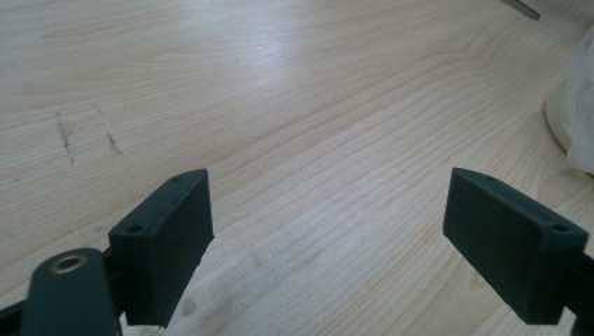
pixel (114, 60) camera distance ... 21 cm
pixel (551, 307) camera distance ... 7 cm
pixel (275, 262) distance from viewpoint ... 14 cm
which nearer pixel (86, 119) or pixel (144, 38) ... pixel (86, 119)
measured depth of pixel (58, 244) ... 14 cm
